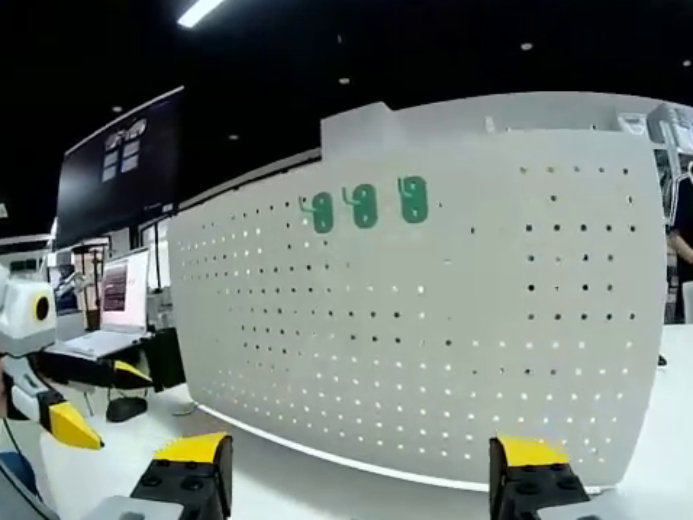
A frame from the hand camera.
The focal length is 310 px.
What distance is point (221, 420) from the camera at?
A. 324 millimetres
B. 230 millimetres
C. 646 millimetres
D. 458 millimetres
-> D. 458 millimetres
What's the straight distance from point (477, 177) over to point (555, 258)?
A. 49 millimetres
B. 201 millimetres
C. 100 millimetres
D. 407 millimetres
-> C. 100 millimetres
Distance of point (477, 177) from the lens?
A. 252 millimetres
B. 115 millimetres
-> A. 252 millimetres
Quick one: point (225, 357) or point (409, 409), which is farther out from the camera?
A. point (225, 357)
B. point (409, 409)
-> A. point (225, 357)
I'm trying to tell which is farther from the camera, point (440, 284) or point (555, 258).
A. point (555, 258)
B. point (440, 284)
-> B. point (440, 284)
